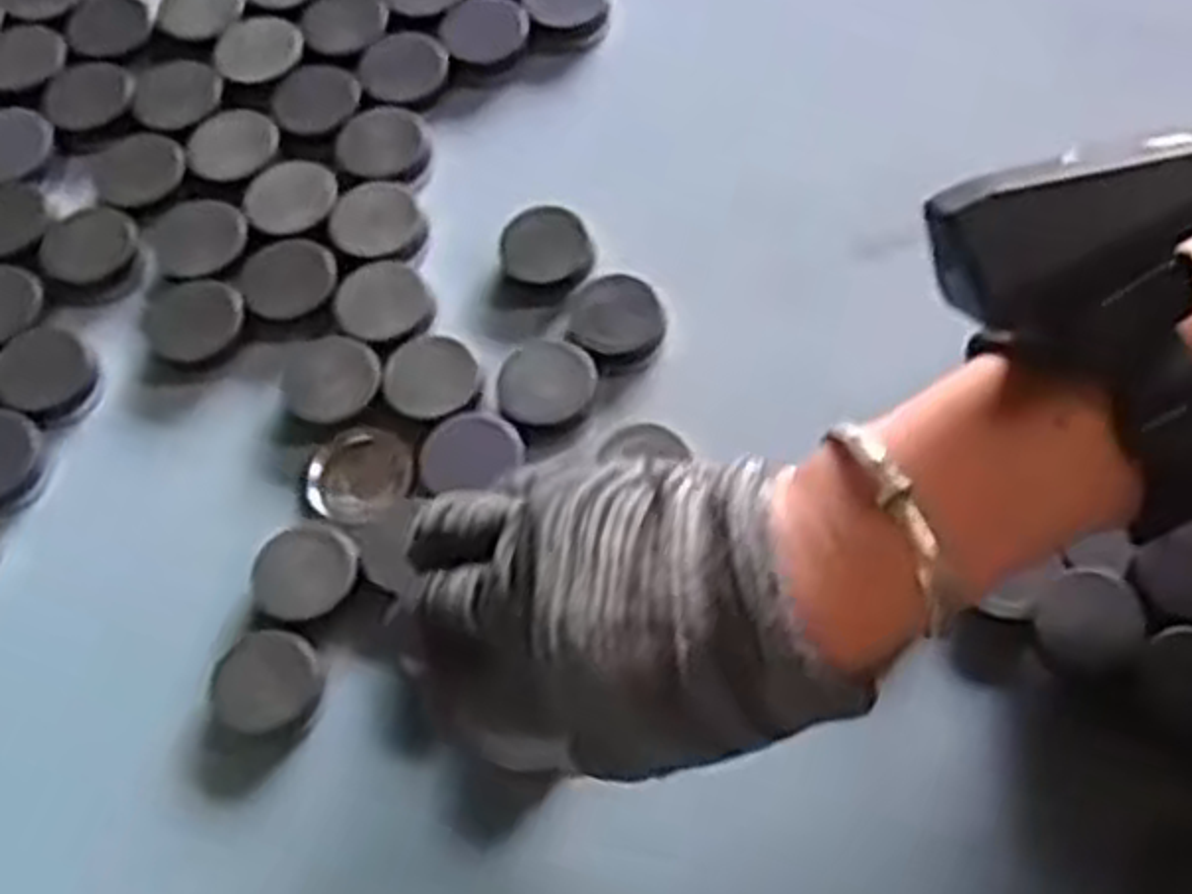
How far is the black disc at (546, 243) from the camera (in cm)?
48.4
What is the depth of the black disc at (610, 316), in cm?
46.8
